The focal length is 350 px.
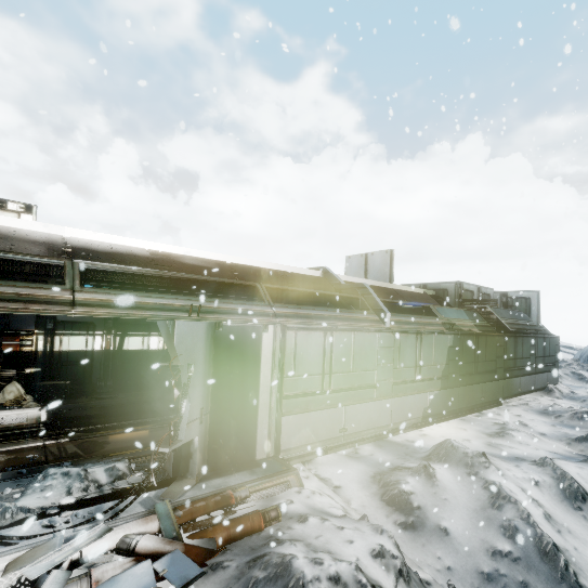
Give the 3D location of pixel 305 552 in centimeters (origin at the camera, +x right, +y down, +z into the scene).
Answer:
(15, 304, 393)

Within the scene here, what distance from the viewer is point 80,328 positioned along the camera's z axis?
1230 centimetres

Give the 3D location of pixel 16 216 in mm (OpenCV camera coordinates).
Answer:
(-7005, -1941, 9326)

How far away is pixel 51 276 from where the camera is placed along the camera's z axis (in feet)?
31.4

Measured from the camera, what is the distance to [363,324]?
8998 millimetres

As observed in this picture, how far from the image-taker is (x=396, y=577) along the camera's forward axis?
397 cm

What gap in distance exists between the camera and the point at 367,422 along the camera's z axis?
335 inches

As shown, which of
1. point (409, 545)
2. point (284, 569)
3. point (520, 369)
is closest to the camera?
point (284, 569)

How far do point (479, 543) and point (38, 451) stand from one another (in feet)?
30.0

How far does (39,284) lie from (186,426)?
3026mm

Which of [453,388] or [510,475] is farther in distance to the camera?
[453,388]

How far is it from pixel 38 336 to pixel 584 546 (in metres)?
14.6

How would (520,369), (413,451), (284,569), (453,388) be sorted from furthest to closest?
(520,369)
(453,388)
(413,451)
(284,569)

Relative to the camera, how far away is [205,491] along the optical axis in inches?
217

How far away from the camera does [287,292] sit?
43.6ft

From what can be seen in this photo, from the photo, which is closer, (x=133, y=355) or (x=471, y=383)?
(x=471, y=383)

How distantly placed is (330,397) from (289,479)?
2090mm

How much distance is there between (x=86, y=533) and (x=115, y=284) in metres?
7.69

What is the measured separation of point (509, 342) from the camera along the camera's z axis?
1378cm

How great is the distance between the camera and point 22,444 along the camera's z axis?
8.31 m

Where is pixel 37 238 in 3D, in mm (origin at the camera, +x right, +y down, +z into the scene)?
(-4883, -1027, 6982)

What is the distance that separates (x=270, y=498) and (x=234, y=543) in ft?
4.31

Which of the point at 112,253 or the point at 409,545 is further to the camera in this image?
the point at 112,253
